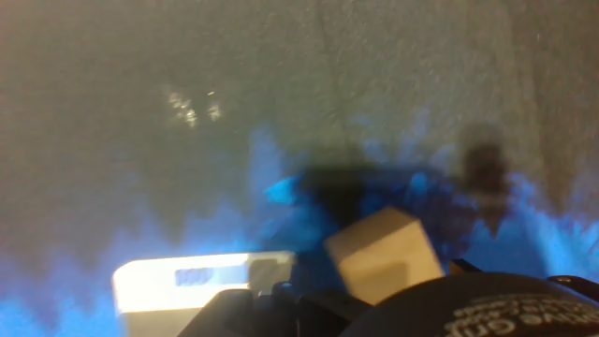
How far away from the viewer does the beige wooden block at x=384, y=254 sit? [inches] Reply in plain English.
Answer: Roughly 8.9 inches from the viewpoint.
